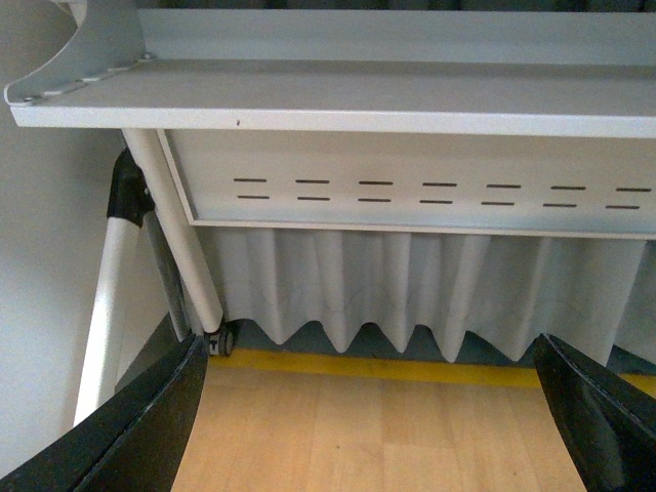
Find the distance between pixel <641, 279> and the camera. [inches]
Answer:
about 27.0 in
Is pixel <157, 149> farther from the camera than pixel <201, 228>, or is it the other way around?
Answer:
pixel <201, 228>
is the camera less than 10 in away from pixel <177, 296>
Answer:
no
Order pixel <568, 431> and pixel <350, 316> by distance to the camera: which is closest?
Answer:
pixel <568, 431>
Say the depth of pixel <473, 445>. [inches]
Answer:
about 26.2 in
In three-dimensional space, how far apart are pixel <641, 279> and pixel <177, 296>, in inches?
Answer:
about 32.3 in
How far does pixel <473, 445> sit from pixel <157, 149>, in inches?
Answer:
about 26.1 in
